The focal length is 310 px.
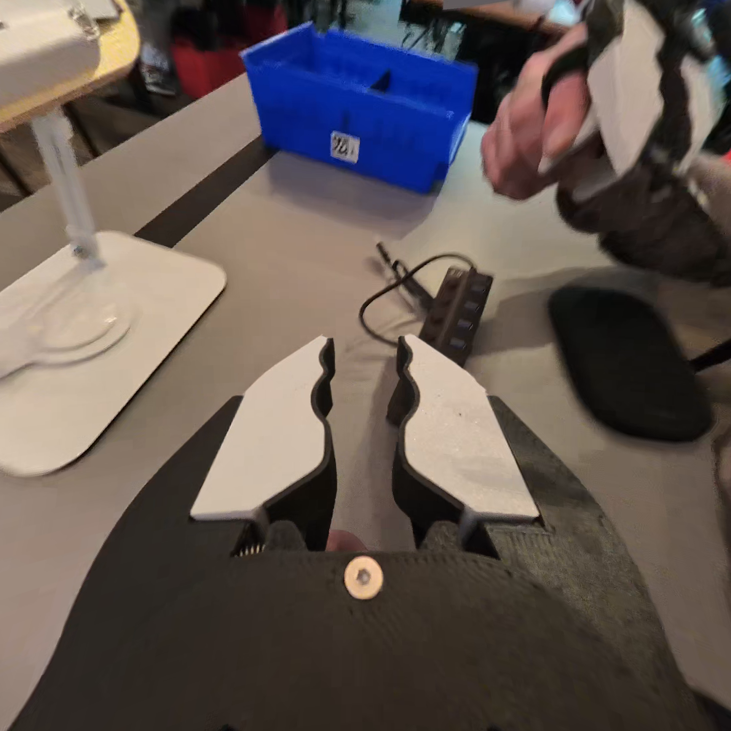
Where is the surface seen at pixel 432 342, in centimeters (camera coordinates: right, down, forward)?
(5.9, -2.0, 27.1)

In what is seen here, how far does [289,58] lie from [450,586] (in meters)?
0.67

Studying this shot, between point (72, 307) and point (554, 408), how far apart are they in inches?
17.44

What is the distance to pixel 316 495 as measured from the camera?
7.0cm

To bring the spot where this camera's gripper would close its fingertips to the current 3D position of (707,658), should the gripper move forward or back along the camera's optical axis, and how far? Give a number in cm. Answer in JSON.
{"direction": "forward", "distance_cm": 5.6}

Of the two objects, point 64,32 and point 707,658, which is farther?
point 707,658

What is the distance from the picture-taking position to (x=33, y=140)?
1647 mm

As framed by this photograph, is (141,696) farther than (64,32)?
No

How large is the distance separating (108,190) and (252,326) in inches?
11.04

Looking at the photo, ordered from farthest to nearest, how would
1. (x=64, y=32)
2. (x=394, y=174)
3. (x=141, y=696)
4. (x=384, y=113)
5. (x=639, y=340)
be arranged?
(x=394, y=174)
(x=384, y=113)
(x=639, y=340)
(x=64, y=32)
(x=141, y=696)

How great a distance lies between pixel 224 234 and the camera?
35.7cm

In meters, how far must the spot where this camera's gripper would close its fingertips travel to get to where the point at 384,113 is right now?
0.39

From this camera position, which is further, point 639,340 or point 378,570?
point 639,340

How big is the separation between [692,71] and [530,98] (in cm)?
7.4

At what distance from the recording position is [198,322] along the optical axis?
0.29 metres

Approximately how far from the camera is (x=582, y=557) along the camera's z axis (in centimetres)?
5.5

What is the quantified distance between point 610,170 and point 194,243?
373 mm

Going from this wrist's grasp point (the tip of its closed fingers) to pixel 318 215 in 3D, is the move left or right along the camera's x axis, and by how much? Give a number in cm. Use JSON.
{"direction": "left", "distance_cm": 6.1}

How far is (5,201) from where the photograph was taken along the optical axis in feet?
4.51

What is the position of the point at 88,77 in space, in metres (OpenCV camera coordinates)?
(-0.167, -0.174, 0.185)

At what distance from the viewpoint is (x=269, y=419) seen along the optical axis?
8.4 cm

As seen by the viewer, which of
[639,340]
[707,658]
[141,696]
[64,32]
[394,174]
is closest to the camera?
[141,696]

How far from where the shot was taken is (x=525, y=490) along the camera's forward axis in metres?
0.07

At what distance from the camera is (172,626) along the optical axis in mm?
44

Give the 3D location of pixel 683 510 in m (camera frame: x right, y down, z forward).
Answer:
(0.258, 0.118, 0.249)

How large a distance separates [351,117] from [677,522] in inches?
21.31

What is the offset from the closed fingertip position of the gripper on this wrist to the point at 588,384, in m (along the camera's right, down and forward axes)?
(0.210, 0.029, 0.148)
